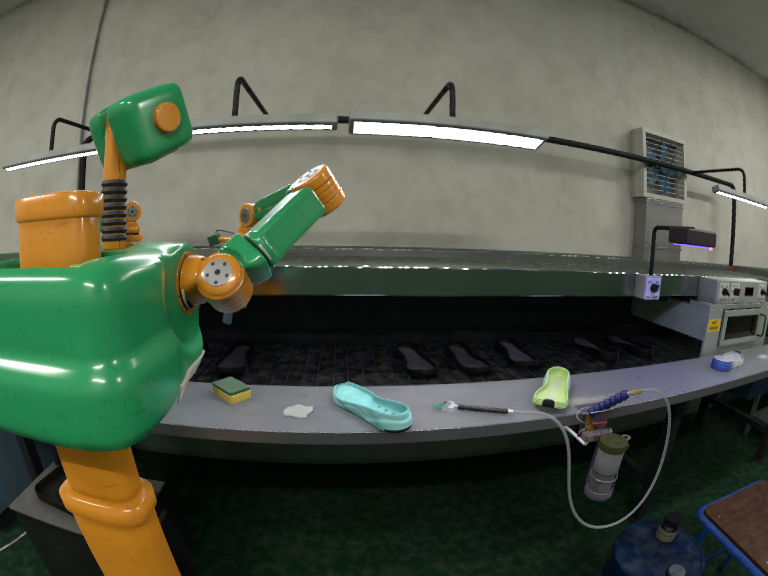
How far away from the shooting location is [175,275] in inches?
19.03

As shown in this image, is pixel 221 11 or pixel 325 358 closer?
pixel 325 358

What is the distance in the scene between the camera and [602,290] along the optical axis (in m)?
1.21

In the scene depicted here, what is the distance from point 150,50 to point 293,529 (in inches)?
89.65

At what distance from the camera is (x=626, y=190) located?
1766 mm

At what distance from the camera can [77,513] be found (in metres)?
0.36

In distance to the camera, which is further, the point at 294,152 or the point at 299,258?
the point at 294,152

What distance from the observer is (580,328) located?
5.331 ft

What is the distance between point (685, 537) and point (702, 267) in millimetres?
1650

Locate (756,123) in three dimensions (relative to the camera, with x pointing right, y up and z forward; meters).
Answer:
(2.896, 1.279, 1.807)

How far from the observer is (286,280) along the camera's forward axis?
1090mm

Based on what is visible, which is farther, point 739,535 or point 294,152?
point 294,152

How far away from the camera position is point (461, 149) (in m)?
1.65

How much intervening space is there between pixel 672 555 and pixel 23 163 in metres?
2.44

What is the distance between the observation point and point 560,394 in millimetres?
941

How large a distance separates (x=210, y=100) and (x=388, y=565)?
2057 mm

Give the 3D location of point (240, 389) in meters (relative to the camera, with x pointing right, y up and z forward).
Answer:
(-0.358, -0.253, 0.898)

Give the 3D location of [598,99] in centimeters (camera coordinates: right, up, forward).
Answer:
(113.8, 100.0, 166.7)

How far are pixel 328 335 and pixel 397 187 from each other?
0.70 m

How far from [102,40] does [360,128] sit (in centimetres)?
168.5

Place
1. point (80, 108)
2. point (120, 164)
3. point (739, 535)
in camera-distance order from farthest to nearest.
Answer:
point (80, 108)
point (739, 535)
point (120, 164)

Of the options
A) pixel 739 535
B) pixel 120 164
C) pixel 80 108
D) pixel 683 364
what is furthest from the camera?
pixel 80 108

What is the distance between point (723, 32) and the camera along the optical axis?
57.17 inches
